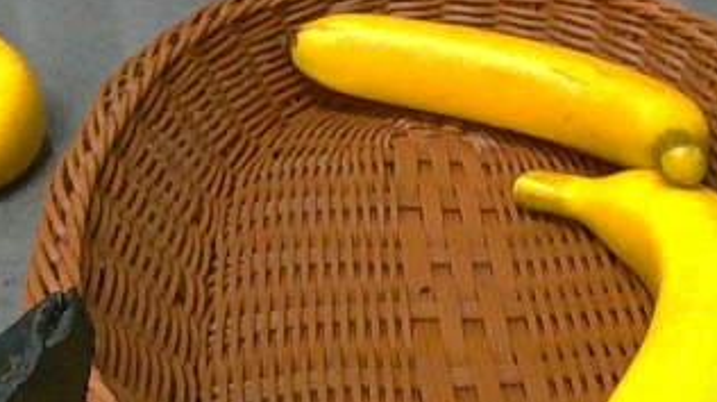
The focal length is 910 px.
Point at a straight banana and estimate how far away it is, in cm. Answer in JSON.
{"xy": [502, 87], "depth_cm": 38.0}
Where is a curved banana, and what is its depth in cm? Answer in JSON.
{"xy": [672, 391], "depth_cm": 22.8}
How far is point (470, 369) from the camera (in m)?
0.286
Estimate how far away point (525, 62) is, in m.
0.379
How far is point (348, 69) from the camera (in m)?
0.398
